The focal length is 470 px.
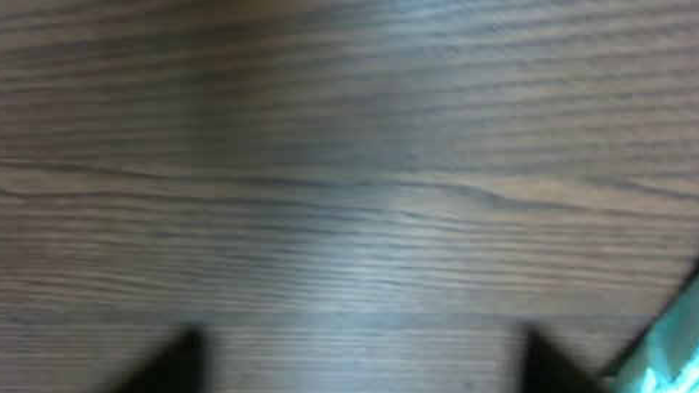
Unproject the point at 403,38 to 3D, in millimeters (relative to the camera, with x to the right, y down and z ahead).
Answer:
(19, -56, 165)

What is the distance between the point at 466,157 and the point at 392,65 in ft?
0.156

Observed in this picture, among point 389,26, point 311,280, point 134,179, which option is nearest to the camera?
point 389,26

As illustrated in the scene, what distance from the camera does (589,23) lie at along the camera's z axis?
164 mm

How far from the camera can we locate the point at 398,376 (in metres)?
0.240

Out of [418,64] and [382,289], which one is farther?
[382,289]

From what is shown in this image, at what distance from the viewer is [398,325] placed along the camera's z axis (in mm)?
225

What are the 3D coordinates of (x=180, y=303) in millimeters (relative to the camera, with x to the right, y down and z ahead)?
(-77, 49, 216)

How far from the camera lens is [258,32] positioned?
0.536ft

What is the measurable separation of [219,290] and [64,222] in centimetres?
7.0

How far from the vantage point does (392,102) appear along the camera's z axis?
6.92 inches

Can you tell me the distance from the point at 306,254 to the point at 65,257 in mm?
103

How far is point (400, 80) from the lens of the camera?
6.77 inches

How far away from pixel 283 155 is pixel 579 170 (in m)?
0.120

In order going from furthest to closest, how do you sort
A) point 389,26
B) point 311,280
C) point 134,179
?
point 311,280
point 134,179
point 389,26

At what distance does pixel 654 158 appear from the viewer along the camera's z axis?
0.189 m

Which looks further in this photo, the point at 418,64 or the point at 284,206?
the point at 284,206

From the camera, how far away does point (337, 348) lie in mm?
231

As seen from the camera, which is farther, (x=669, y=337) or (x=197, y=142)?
(x=669, y=337)

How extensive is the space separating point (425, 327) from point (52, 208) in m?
0.171

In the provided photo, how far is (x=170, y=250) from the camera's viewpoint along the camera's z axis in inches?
7.98

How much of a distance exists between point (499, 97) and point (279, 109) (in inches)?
3.27

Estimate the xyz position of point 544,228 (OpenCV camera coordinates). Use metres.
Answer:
(0.084, 0.014, 0.202)
